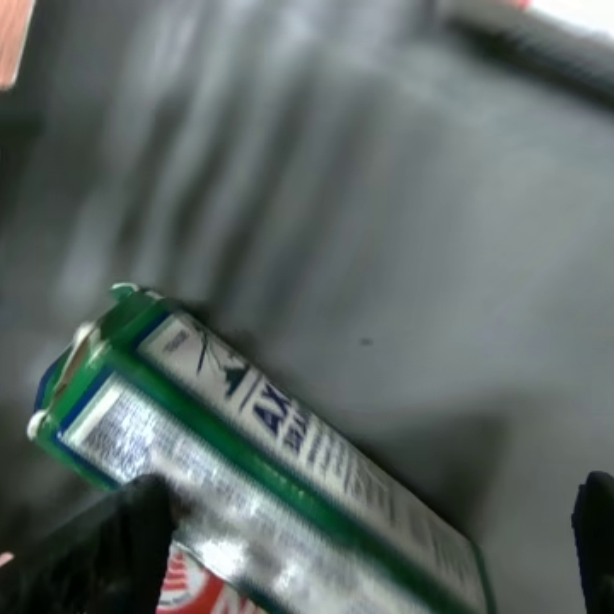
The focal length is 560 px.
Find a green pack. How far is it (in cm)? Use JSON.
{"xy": [302, 526], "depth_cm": 9.5}
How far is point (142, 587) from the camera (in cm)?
8.6
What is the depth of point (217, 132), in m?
0.10
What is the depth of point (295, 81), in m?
0.10
